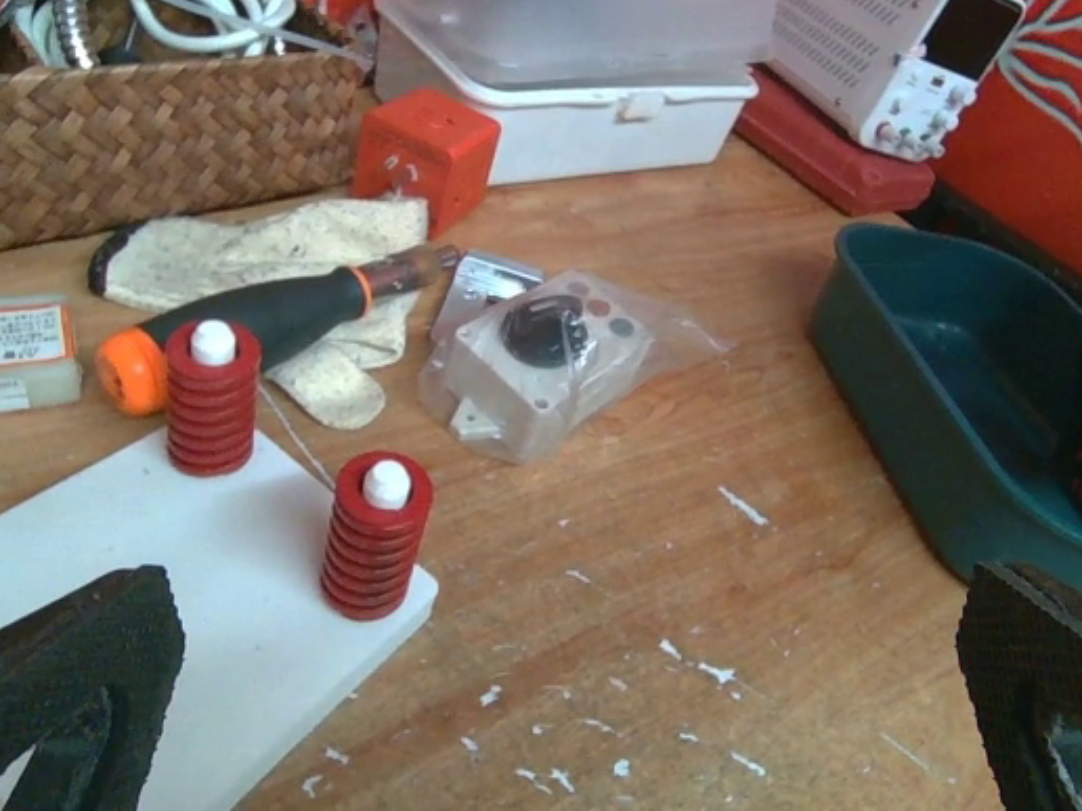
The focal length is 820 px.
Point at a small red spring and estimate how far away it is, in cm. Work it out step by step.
Position in the image: (372, 539)
Edge pixels: (330, 529), (419, 543)
Apparent size = sqrt((419 - 330)^2 + (543 - 529)^2) = 90 px
Real size: about 2.7 cm
Distance from the camera = focal length * real size / apparent size = 820 * 2.7 / 90 = 24.6 cm
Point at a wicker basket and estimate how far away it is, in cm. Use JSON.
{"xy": [28, 156], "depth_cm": 34.3}
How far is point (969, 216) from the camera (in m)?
0.702
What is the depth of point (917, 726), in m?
0.314
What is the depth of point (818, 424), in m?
0.444
